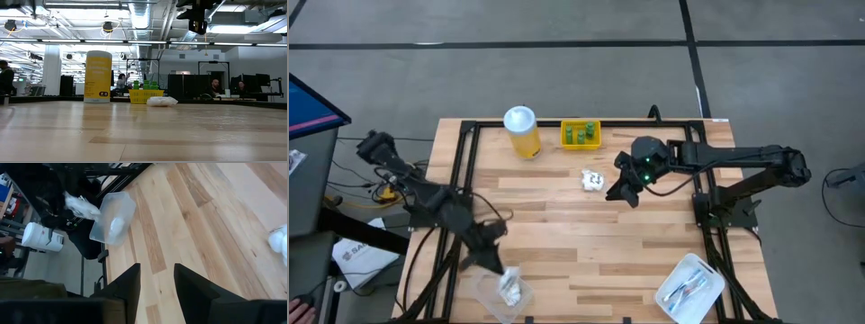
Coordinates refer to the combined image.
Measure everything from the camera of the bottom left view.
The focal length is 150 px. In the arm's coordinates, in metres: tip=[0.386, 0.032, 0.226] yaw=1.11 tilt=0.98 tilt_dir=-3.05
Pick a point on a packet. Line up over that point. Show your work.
Packet: pixel (277, 241)
Going straight down, the gripper lands at: (224, 293)
Offset right in the picture: about 0.098 m
Offset up in the picture: about 0.072 m
Picture right, in the arm's axes = (cos(yaw), sin(yaw)) = (cos(1.11), sin(1.11)) = (0.445, 0.896)
Picture up, in the arm's axes = (-sin(yaw), cos(yaw)) = (-0.896, 0.445)
Move = offset right * picture right + offset up * picture up = 0.098 * (0.445, 0.896) + 0.072 * (-0.896, 0.445) = (-0.021, 0.120) m
New position = tip + move = (0.386, 0.032) + (-0.021, 0.120) = (0.365, 0.152) m
Distance to move = sqrt((-0.021)^2 + 0.120^2) = 0.122 m
Lined up already (within 0.02 m)? 0.122 >= 0.02, so no
